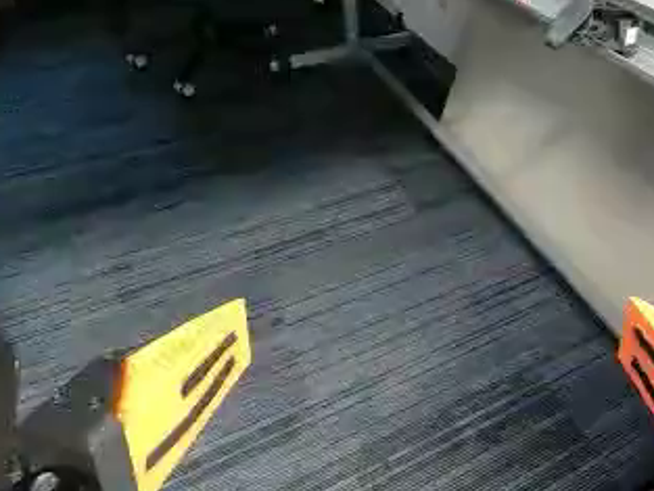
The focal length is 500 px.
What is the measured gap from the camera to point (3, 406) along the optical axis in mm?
1122

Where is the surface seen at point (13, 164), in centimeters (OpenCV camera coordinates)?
(-99.4, -27.6, 180.9)

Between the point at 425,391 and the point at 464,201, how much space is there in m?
0.616

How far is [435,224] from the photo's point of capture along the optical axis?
139.1 centimetres

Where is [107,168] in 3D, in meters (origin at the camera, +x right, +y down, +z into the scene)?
(-0.689, -0.259, 1.746)

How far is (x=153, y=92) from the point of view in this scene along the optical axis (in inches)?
81.22

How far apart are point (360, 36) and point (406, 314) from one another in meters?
1.518

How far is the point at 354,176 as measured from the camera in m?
1.582

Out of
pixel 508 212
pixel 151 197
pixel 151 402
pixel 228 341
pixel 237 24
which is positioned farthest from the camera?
pixel 237 24

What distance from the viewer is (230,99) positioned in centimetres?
197.8

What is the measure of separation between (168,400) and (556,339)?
1.110 m

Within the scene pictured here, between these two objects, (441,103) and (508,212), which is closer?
(508,212)

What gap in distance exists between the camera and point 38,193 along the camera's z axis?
1.687 metres

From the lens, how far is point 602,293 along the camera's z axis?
43.05 inches

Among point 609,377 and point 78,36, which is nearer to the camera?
point 609,377

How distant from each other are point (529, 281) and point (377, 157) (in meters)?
0.671

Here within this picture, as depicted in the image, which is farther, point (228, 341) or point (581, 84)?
point (581, 84)

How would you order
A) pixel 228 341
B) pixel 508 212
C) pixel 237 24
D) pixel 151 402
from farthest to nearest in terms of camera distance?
1. pixel 237 24
2. pixel 508 212
3. pixel 228 341
4. pixel 151 402

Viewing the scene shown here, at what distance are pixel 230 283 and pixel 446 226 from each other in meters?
0.589

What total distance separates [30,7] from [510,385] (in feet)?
9.574

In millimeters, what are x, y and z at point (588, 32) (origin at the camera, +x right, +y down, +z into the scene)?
(404, -334, 692)

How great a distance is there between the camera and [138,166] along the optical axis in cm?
173.7

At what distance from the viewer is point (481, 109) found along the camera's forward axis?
141.1 centimetres
